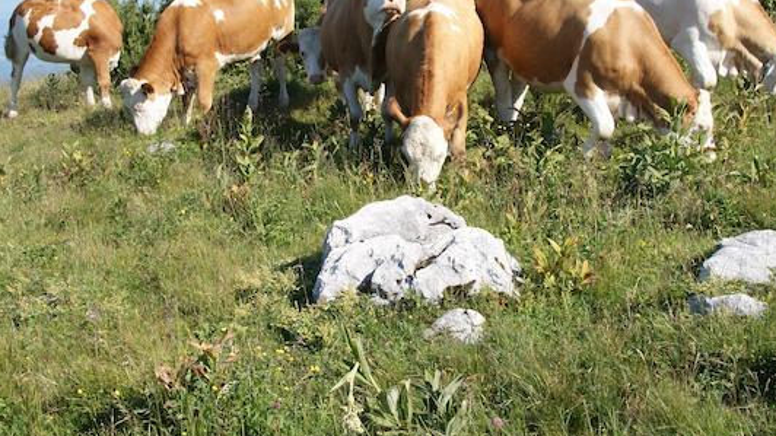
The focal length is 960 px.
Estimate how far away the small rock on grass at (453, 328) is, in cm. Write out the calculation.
Opposite edges: (433, 322), (484, 334)
Real span ≈ 31.5 cm
Apparent span = √((484 − 433)² + (334 − 322)²) = 52 px
Depth = focal length × real span ÷ apparent span = 960 × 31.5 ÷ 52 = 581.5 cm
